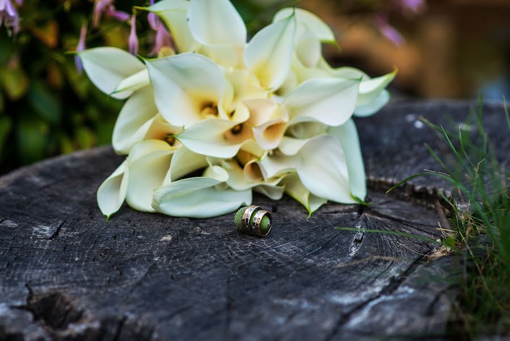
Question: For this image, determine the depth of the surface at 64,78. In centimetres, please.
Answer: I'd estimate 91.4 centimetres.

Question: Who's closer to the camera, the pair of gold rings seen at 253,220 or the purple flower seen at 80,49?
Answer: Looks like the pair of gold rings.

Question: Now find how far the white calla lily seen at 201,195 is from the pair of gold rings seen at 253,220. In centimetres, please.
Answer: My estimate is 6.9 centimetres.

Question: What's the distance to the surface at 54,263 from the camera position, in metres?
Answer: The camera is 0.587 metres from the surface at 54,263.

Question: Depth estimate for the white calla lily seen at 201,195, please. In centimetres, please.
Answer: Maybe 66.5 centimetres.

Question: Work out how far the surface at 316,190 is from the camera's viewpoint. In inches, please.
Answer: The surface at 316,190 sits about 26.4 inches away.

